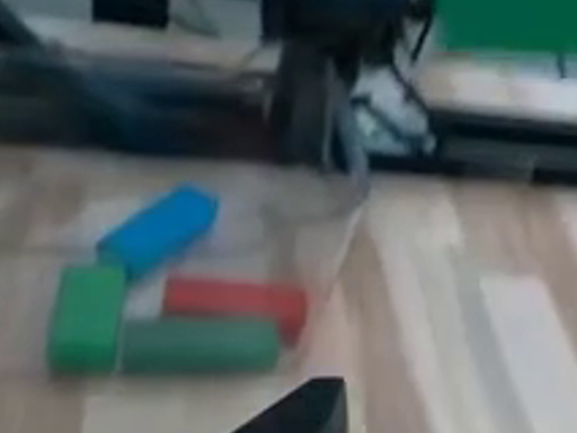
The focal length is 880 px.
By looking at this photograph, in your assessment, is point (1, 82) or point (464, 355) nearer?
point (464, 355)

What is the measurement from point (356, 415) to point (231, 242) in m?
0.145

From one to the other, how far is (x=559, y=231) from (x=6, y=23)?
1.210ft

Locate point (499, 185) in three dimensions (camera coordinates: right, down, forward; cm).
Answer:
(15.6, -2.3, 62.9)

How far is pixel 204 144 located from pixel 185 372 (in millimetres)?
198

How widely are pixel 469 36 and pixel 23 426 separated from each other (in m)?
0.352

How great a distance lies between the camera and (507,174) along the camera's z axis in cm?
63.1

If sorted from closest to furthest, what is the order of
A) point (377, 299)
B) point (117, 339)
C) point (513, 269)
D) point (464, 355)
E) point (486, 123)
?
1. point (117, 339)
2. point (464, 355)
3. point (377, 299)
4. point (513, 269)
5. point (486, 123)

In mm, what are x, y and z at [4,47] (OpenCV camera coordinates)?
(-159, -96, 547)

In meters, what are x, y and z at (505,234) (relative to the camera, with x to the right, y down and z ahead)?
(0.148, 0.012, 0.582)

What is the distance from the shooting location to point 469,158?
2.056 feet

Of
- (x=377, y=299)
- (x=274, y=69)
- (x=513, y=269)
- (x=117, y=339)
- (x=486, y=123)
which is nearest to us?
(x=117, y=339)

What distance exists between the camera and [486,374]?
0.470 meters

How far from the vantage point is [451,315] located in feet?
1.664

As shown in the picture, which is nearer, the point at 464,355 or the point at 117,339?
the point at 117,339

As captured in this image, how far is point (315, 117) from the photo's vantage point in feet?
1.961

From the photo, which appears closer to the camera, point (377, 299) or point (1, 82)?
point (377, 299)

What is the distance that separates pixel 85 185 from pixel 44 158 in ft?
0.122

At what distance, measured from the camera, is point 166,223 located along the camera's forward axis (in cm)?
52.8

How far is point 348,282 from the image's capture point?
521 millimetres

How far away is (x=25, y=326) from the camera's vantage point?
46.1 cm

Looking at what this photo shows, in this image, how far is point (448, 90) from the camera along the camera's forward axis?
721 mm

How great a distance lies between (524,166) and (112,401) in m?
0.348
